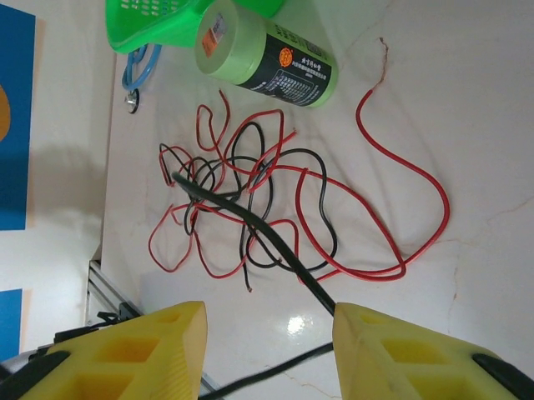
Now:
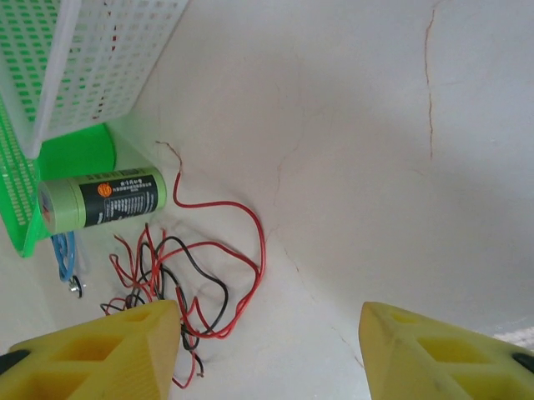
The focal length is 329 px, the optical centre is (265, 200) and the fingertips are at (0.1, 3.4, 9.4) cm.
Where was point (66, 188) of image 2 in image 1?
[253, 29]
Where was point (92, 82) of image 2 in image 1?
out of view
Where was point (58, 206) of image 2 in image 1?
[237, 47]
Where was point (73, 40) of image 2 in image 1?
out of view
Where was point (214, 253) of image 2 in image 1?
[349, 202]
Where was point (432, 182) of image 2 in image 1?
out of view
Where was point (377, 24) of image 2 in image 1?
out of view
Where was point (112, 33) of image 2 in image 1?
out of view
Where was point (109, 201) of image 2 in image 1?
[281, 74]
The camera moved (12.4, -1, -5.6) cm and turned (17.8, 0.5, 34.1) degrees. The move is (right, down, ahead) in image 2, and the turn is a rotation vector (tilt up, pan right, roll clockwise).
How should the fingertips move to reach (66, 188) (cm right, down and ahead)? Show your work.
Match in image 1: (253, 29)
Lens distortion: small
Without the rotation = (253, 29) rotated by (-17.8, -0.5, -34.1) degrees = (194, 171)
Shift in x = 194 - 66 = 128 px
Pixels from centre = 194 - 265 = -71 px
Depth = (focal length * move right - pixels from centre * move ahead) / shift = (329 * 12.4 - (-71) * (-5.6)) / 128 = (4079.6 - 397.6) / 128 = 3682 / 128 = 28.8 cm
Right of the camera ~ -17.6 cm
Down from the camera ~ -1.0 cm
From the fingertips = (right, down, depth) - fingertips = (-17.6, -1.0, 28.8) - (0.1, 3.4, 9.4) = (-17.7, -4.4, 19.4) cm
Between the fingers? no
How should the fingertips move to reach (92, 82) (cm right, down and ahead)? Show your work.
Match in image 1: out of view, so can't triangulate
Depth ~ 26.5 cm
Right of the camera ~ -14.1 cm
Down from the camera ~ -9.6 cm
From the fingertips = (right, down, depth) - fingertips = (-14.1, -9.6, 26.5) - (0.1, 3.4, 9.4) = (-14.2, -13.0, 17.1) cm
Between the fingers? no
